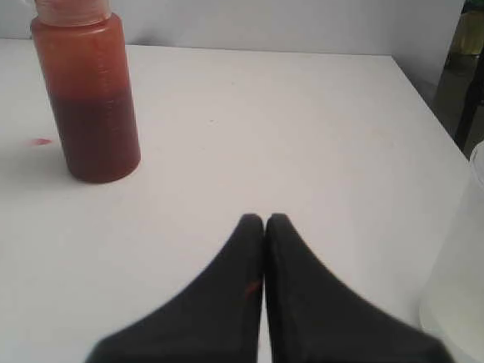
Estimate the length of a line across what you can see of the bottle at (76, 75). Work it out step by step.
Real size ≈ 6.7 cm
Edge pixels: (46, 84), (125, 63)
Size in the image = √((125 - 46)² + (84 - 63)²) = 82 px
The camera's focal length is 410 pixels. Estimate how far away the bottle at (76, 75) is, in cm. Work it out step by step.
Depth = focal length · real size / size in the image = 410 · 6.7 / 82 = 33.5 cm
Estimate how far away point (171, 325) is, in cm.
6.1
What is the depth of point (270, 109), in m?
0.549
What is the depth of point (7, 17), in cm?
66.9
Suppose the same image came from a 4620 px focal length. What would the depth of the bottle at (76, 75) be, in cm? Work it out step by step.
Depth = focal length · real size / size in the image = 4620 · 6.7 / 82 = 377.5 cm
